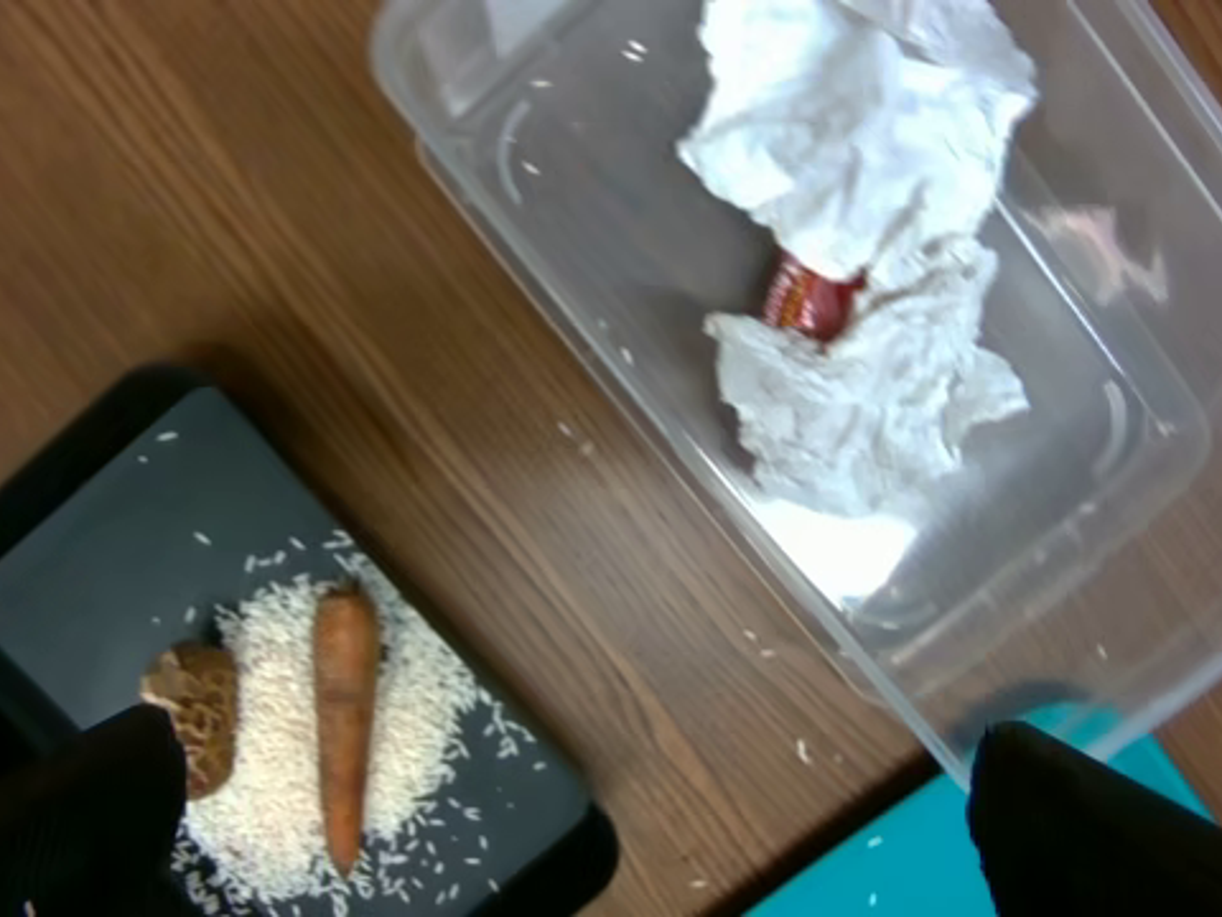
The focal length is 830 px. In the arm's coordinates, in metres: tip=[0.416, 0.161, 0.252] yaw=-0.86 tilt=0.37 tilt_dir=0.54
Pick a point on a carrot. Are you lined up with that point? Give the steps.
Carrot: pixel (350, 620)
Going straight down, the gripper lands at: (535, 486)
Gap right in the picture: about -0.074 m
Gap up in the picture: about -0.050 m
Picture right, in the arm's axes = (cos(yaw), sin(yaw)) = (cos(-0.86), sin(-0.86)) = (0.652, -0.758)
Picture up, in the arm's axes = (-sin(yaw), cos(yaw)) = (0.758, 0.652)
Move = gap right * picture right + gap up * picture up = -0.074 * (0.652, -0.758) + (-0.050) * (0.758, 0.652) = (-0.086, 0.023) m
New position = tip + move = (0.416, 0.161) + (-0.086, 0.023) = (0.330, 0.184) m
Distance to move = sqrt((-0.086)^2 + 0.023^2) = 0.089 m
Lined up (within 0.02 m)? 0.089 >= 0.02, so no
